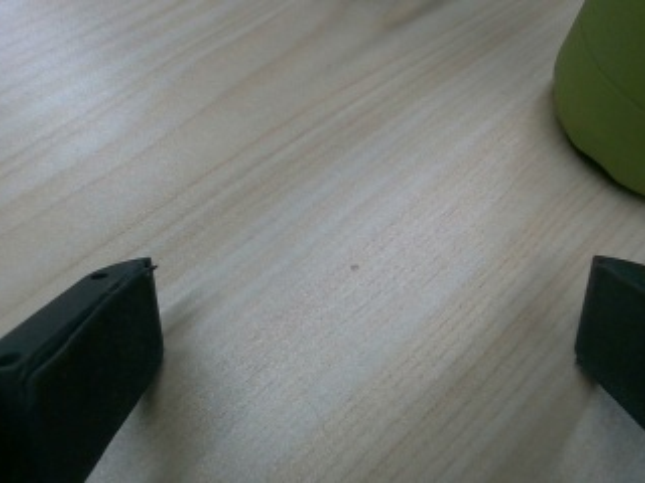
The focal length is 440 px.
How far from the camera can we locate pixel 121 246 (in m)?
0.111

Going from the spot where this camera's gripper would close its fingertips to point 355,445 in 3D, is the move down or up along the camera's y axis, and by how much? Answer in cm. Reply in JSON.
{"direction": "down", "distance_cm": 3.4}

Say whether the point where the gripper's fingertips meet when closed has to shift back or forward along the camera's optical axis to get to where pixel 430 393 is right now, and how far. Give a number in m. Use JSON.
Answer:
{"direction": "back", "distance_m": 0.020}

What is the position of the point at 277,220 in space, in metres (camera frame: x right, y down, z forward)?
(-0.012, -0.005, 0.114)

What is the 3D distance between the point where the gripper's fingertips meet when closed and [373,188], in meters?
0.022

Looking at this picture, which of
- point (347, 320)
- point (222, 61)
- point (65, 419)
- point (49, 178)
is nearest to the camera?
point (65, 419)

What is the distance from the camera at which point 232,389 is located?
0.309ft

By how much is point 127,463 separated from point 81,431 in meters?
0.032

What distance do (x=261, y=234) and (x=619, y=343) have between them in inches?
3.12

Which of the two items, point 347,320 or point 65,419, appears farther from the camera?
point 347,320

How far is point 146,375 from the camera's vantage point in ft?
0.259

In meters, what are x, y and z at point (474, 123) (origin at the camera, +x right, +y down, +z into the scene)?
(0.045, -0.035, 0.128)

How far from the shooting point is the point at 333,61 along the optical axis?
141 millimetres

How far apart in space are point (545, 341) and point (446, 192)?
1.74 inches

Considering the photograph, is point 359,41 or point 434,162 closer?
point 434,162

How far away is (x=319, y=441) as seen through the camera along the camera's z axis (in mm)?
89

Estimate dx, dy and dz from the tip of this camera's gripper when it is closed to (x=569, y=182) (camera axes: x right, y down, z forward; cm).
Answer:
(5.5, -2.4, 0.4)

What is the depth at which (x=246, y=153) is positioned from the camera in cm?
12.4

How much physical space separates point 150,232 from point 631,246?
0.122 m

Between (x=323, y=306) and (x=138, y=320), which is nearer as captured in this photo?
(x=138, y=320)

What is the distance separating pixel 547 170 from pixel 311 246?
0.069 meters

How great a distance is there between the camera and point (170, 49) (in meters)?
0.144

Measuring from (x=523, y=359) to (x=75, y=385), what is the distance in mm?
86

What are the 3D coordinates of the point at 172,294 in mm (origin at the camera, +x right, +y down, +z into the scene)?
(-36, 13, 104)

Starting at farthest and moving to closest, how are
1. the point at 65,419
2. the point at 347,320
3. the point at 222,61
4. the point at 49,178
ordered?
the point at 222,61, the point at 49,178, the point at 347,320, the point at 65,419

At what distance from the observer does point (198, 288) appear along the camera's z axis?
105 millimetres

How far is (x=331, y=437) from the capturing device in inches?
3.51
